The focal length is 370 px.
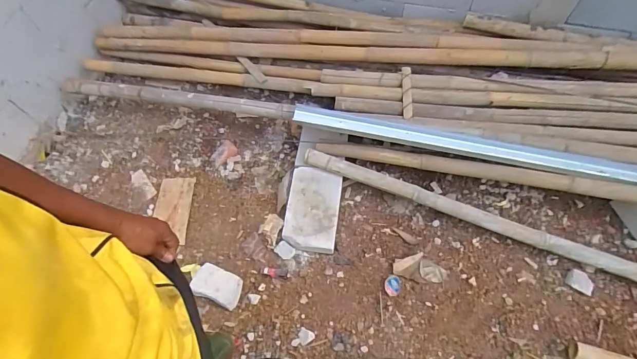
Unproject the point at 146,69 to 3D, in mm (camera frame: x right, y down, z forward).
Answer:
(-813, -520, 1724)

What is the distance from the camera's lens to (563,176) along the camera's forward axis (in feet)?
4.140

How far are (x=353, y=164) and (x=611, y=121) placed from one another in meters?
0.940

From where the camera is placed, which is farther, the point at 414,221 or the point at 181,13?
the point at 181,13

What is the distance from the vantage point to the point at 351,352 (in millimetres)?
1235

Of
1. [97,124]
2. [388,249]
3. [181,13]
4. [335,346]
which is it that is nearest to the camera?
[335,346]

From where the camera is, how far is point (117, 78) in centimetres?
177.0

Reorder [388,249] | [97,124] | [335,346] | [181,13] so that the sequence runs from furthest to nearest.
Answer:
[181,13] → [97,124] → [388,249] → [335,346]

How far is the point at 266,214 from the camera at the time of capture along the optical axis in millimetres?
1458

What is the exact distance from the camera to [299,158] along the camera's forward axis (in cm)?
146.7

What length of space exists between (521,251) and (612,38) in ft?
3.015

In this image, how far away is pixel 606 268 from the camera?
125.5 centimetres

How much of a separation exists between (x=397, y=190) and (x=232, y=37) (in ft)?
3.339

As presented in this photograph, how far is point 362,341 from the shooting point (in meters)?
1.247

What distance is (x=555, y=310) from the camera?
49.48 inches

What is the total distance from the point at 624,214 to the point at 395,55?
1051mm

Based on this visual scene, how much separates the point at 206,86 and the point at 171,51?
0.252m

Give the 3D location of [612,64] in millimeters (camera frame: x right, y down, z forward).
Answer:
(1112, -436, 1383)

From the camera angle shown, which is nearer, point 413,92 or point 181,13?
point 413,92

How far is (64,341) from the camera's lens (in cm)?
23.9

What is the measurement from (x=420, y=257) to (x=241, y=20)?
1.361 m

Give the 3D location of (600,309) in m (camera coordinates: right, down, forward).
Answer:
(0.955, 0.439, 1.237)

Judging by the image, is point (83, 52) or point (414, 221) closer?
point (414, 221)
